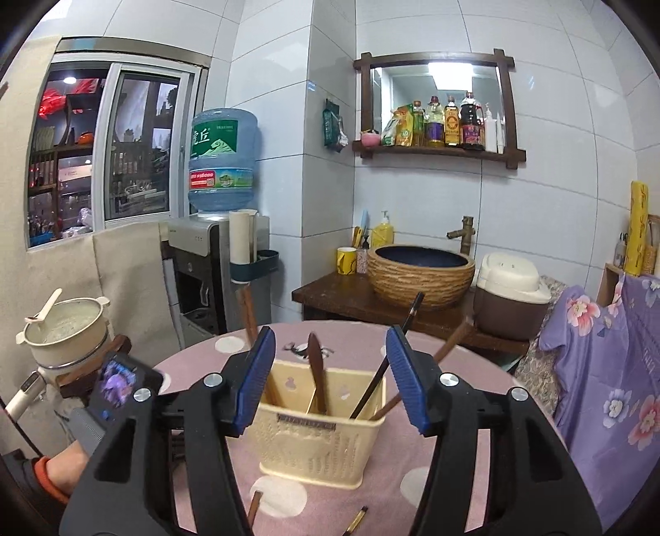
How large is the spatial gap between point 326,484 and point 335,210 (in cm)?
97.3

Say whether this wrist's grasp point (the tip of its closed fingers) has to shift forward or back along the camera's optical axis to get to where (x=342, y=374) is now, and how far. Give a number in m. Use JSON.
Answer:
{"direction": "forward", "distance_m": 0.118}

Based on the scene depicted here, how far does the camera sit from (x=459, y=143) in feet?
2.659

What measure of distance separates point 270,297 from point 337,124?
29.58 inches

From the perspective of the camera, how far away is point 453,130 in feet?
2.656

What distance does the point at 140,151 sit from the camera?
2.528 feet

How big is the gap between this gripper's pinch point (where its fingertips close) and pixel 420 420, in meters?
0.069

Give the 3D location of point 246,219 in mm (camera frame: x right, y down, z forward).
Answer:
(-257, -145, 740)

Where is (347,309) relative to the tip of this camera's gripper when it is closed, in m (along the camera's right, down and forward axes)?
(0.049, 0.099, 0.652)

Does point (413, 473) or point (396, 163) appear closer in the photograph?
point (413, 473)

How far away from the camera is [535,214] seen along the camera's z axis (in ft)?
2.555

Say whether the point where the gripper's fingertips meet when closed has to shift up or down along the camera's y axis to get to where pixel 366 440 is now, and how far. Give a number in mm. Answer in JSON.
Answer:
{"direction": "down", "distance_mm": 120}

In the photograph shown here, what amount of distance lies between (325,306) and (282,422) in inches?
24.81

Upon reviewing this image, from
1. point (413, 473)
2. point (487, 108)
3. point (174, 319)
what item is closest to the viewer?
point (413, 473)

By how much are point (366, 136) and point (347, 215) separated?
372 mm

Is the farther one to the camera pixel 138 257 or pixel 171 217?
pixel 171 217

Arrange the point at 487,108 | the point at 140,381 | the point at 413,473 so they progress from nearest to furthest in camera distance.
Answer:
the point at 140,381, the point at 413,473, the point at 487,108

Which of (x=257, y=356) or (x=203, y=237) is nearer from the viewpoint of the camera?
(x=257, y=356)

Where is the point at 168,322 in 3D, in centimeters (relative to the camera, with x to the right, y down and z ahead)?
(-71.9, 24.9, 94.0)

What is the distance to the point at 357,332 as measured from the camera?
0.623 meters

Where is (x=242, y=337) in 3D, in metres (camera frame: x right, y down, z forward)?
(-0.214, 0.171, 0.571)

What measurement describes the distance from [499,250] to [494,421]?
1.070 meters

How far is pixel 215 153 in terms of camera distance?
2.418 feet

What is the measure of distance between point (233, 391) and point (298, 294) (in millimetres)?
808

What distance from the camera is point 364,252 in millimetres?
1060

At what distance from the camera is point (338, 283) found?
3.227ft

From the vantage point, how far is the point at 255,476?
232 mm
